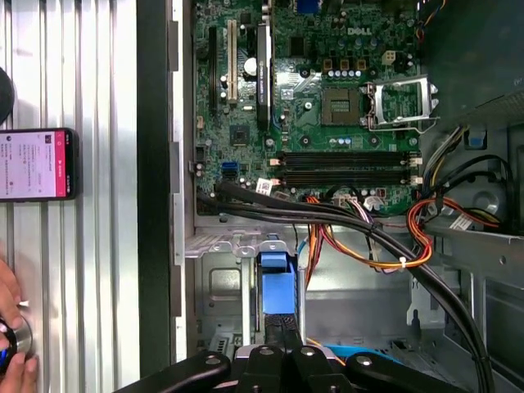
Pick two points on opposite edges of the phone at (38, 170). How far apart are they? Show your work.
Real size ≈ 8.0 cm
Edge pixels: (37, 128), (40, 201)
Apparent size = sqrt((40 - 37)^2 + (201 - 128)^2) = 73 px
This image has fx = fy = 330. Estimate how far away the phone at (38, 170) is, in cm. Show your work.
Distance from the camera = focal length * real size / apparent size = 330 * 8.0 / 73 = 36.2 cm
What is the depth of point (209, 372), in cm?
10.1
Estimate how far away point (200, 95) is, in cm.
35.0
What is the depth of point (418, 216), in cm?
34.0
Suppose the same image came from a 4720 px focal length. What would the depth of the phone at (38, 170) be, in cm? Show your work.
Distance from the camera = focal length * real size / apparent size = 4720 * 8.0 / 73 = 517.3 cm
